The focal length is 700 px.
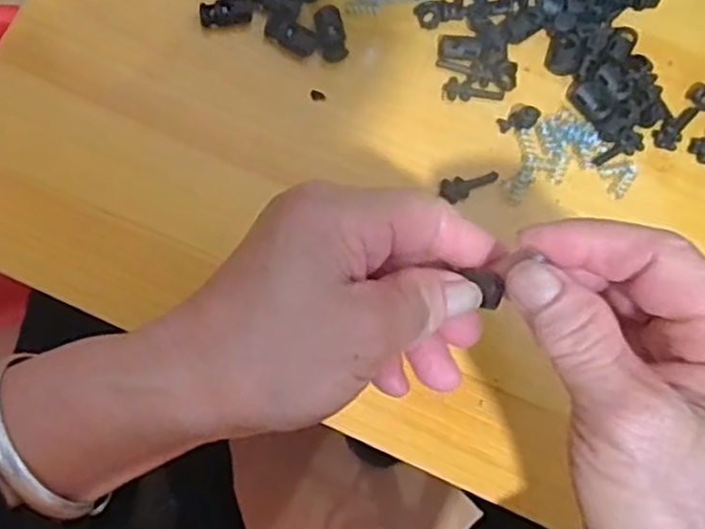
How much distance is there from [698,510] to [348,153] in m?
0.21

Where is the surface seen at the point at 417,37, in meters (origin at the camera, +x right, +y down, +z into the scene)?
(0.033, -0.118, 0.364)

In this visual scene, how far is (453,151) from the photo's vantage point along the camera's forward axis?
0.36m

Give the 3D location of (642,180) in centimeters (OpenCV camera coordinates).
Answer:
(14.2, -4.4, 37.4)

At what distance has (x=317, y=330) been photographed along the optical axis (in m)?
0.21

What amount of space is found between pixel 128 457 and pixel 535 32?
0.29m

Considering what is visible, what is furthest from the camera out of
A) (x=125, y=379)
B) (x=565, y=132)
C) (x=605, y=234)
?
(x=565, y=132)

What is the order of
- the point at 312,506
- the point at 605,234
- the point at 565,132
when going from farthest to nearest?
the point at 312,506
the point at 565,132
the point at 605,234

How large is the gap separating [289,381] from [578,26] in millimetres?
264

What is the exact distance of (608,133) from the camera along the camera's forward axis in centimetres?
37.1

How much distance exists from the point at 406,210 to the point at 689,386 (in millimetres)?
94

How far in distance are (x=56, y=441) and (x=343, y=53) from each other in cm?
23.8

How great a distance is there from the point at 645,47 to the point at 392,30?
13.5cm

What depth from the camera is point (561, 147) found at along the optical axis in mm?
368

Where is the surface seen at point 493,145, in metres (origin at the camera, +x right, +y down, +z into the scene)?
(0.070, -0.061, 0.364)

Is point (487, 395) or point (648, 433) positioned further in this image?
point (487, 395)

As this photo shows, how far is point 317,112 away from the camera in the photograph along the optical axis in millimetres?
352

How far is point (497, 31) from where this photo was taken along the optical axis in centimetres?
36.7

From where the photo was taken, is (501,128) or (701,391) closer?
(701,391)

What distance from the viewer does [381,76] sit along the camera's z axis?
0.36m

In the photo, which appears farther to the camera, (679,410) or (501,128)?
(501,128)

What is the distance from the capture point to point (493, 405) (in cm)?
34.2

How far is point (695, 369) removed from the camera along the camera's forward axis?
0.727 feet
